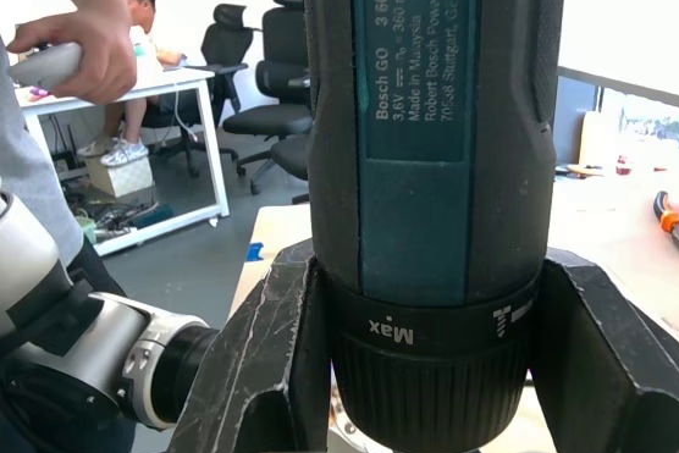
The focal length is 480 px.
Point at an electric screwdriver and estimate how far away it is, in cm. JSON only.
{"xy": [435, 4], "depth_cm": 5.8}
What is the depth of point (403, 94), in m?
0.061
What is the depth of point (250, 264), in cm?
53.9
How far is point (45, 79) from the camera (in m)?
0.442
